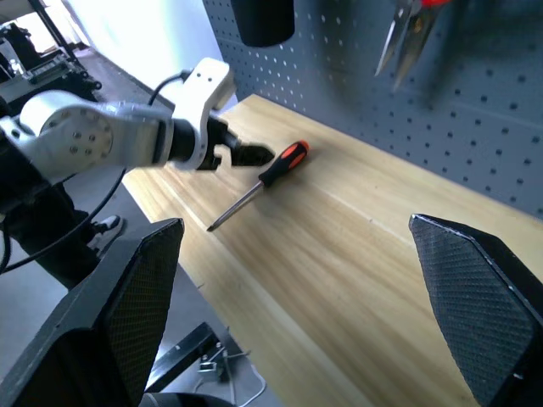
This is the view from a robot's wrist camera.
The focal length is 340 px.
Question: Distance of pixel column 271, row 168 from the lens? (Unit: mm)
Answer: 464 millimeters.

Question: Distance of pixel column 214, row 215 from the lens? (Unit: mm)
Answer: 460 millimeters.

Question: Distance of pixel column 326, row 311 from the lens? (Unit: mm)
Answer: 323 millimeters.

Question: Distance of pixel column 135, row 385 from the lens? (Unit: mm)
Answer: 69 millimeters.

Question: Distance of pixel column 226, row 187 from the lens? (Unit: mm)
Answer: 489 millimeters.

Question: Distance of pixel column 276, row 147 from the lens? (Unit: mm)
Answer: 527 millimeters.

